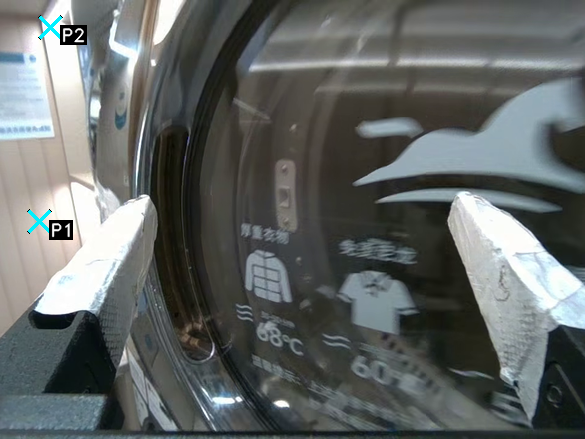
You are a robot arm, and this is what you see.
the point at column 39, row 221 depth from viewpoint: 1.48 metres
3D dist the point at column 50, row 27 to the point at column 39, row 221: 0.72 metres
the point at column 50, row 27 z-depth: 1.39 metres
